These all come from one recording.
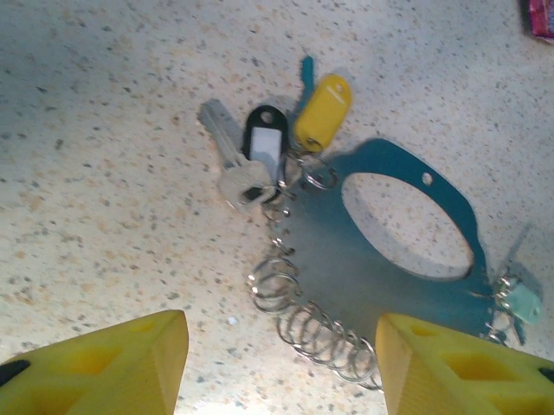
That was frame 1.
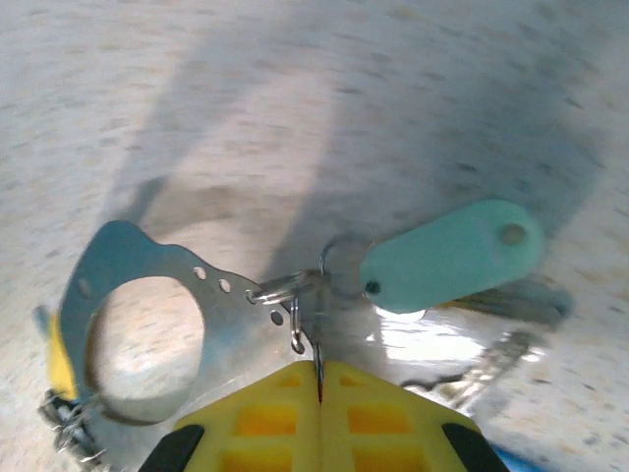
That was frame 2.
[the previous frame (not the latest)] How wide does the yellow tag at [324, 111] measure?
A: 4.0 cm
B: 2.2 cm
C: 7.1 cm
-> B
